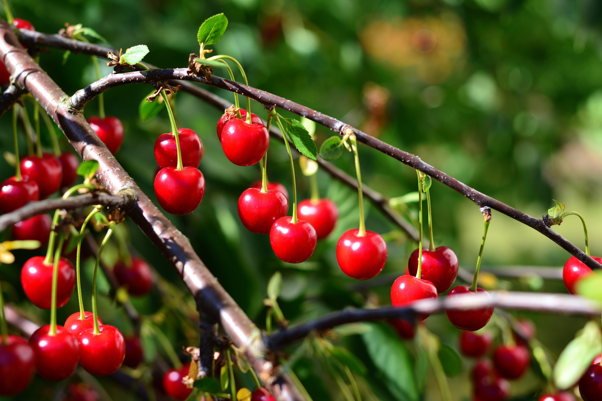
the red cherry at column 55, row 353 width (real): 2.2 cm
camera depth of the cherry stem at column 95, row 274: 26.7 cm
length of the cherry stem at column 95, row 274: 4.5 cm
